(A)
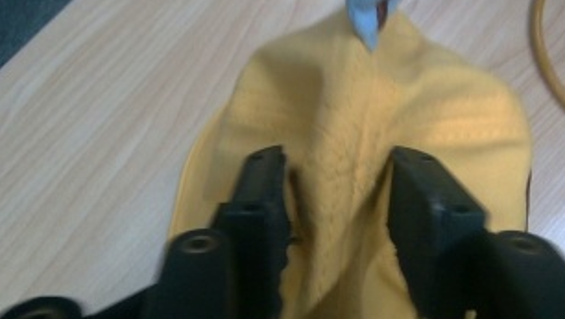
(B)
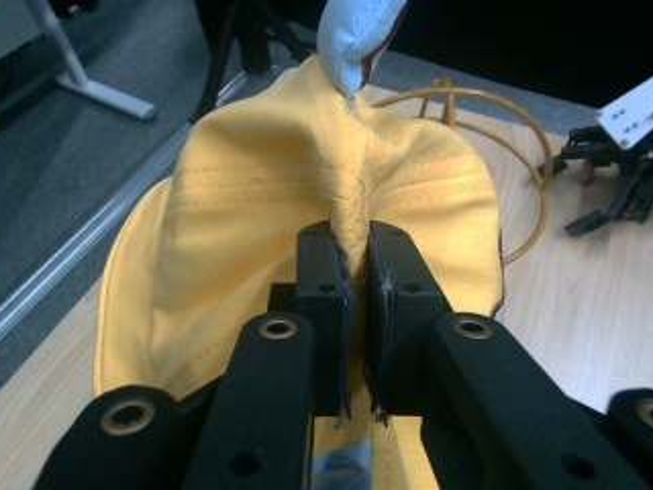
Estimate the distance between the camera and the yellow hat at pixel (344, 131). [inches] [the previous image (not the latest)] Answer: Roughly 4.0 in from the viewpoint.
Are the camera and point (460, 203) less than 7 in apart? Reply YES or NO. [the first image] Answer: YES
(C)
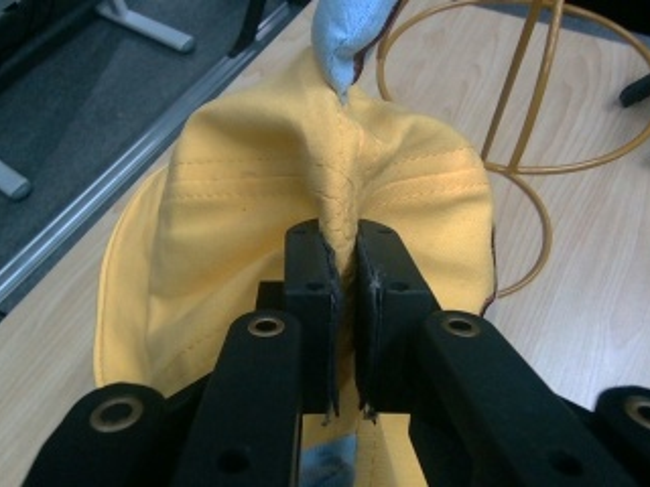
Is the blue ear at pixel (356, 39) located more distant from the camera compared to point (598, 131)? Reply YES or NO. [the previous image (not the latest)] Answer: NO
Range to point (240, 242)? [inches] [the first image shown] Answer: Somewhere near 3.1 in.
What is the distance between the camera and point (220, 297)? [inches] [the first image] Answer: Estimated at 2.4 in.
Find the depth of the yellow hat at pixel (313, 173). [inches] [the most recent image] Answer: Roughly 4.3 in.
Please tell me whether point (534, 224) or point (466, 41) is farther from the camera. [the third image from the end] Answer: That's point (466, 41).
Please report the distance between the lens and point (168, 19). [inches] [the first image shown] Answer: 10.8 in, roughly.
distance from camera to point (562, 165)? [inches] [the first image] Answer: It's 8.1 in away.
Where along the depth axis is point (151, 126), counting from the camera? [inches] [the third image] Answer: 54.3 in, roughly.
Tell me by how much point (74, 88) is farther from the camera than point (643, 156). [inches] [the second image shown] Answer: Depth difference is 48.7 in.
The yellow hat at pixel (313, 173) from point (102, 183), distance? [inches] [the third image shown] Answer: I'd say 53.1 in.
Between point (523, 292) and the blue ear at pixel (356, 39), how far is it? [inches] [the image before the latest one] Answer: It's about 17.2 in.
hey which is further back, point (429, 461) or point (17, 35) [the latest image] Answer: I'd go with point (17, 35).
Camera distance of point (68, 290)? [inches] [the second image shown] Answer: Around 47.3 in.
